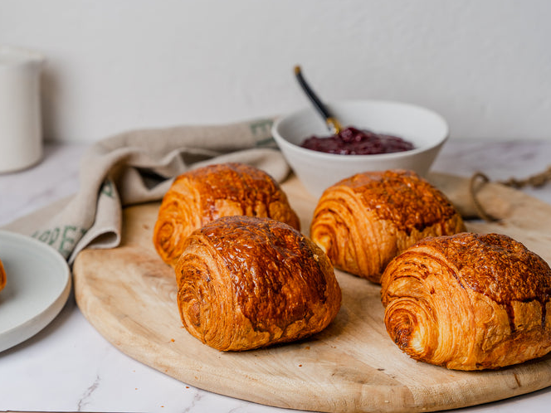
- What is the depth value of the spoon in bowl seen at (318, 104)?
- about 958 mm
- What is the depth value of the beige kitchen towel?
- about 941 mm
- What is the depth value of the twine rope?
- about 961 mm
